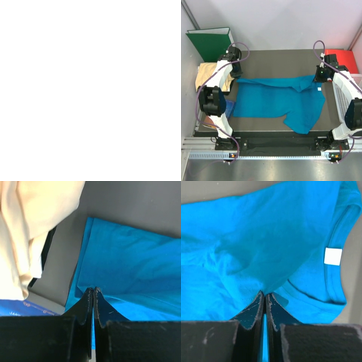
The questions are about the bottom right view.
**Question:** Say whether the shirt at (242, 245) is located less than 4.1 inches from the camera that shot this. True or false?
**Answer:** False.

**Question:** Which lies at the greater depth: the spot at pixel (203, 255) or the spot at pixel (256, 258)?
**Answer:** The spot at pixel (203, 255).

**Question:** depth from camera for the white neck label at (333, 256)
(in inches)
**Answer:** 9.3 inches.

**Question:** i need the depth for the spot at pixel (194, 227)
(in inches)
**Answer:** 11.3 inches.

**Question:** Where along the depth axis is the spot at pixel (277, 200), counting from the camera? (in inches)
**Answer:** 8.9 inches.

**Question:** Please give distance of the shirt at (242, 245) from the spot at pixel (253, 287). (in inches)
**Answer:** 3.5 inches.

